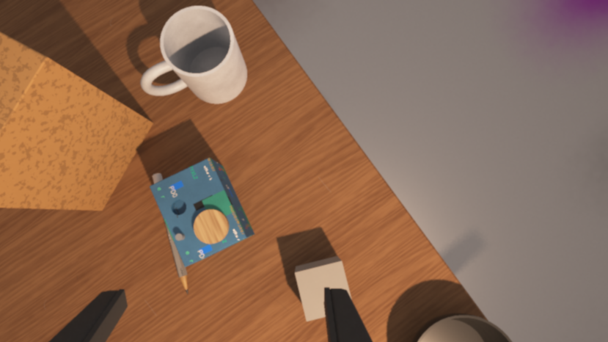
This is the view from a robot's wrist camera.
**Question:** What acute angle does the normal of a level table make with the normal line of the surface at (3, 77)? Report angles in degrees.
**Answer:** approx. 0 degrees

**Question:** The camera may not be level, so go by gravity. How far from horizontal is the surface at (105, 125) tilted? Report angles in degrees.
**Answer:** approx. 90 degrees

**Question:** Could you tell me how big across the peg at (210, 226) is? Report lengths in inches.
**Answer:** approx. 1.2 in

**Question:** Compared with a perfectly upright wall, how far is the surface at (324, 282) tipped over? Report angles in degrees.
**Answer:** approx. 90 degrees

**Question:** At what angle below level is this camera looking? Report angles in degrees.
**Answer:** approx. 83 degrees

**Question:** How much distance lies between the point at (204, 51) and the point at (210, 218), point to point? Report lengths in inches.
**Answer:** approx. 7.7 in

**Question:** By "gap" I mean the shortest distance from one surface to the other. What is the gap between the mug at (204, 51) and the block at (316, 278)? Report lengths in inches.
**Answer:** approx. 7.6 in

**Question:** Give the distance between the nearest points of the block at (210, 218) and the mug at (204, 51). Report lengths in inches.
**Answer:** approx. 2.7 in

